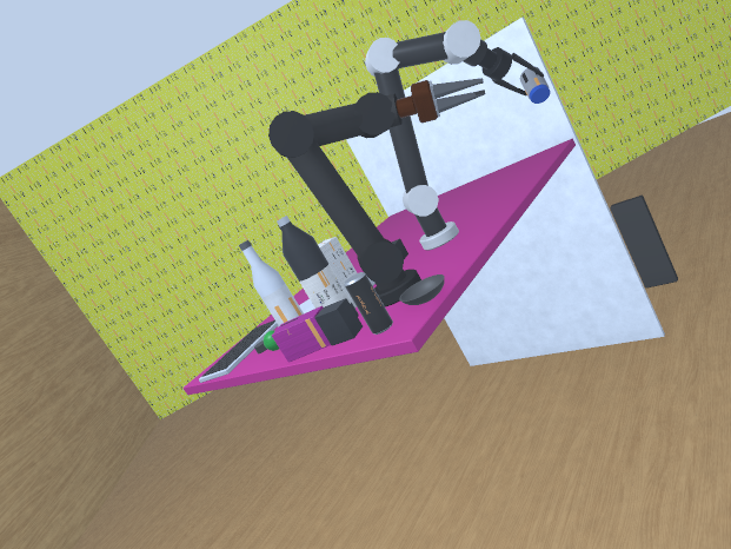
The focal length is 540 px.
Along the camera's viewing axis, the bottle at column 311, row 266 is 1.3 meters out.
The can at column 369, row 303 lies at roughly 1.2 meters from the camera.
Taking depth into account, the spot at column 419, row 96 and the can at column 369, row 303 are 0.5 meters apart.
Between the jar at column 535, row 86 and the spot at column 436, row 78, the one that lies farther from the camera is the spot at column 436, row 78.
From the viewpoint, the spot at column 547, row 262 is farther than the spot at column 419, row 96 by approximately 1.0 meters.
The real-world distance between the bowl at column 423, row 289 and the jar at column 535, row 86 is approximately 0.7 meters.
